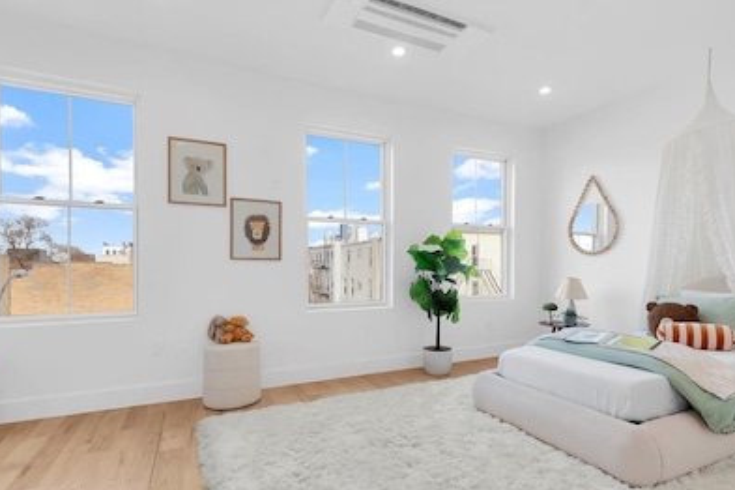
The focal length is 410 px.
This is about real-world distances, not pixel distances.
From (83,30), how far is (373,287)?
3169 mm

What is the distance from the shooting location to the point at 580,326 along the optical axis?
14.0 ft

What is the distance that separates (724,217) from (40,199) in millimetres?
5082

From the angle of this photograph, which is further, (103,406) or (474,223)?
(474,223)

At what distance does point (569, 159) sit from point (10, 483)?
5.46m

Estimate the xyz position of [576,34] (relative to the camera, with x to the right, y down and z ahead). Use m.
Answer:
(1.56, -1.55, 3.08)

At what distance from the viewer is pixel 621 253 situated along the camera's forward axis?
421 cm

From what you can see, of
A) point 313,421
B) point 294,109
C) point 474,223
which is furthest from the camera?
point 474,223

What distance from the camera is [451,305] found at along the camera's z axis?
3960mm

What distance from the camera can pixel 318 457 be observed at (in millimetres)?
2123

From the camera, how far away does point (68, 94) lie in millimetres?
3151

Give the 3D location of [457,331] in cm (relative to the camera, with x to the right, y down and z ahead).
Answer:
(101, 99, 446)

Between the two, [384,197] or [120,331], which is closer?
[120,331]

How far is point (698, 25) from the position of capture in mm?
2896

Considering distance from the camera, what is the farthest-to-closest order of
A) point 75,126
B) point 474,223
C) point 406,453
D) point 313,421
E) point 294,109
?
point 474,223 → point 294,109 → point 75,126 → point 313,421 → point 406,453

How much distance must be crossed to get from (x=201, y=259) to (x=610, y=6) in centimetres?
348

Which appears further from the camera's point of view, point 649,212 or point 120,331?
point 649,212

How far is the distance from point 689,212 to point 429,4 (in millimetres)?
2636

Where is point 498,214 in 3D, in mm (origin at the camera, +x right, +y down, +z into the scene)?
(1616, -355, 4973)

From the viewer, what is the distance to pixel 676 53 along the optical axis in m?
3.28

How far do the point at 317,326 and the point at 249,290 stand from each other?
71cm

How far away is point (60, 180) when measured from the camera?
122 inches

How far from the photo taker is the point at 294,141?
378cm
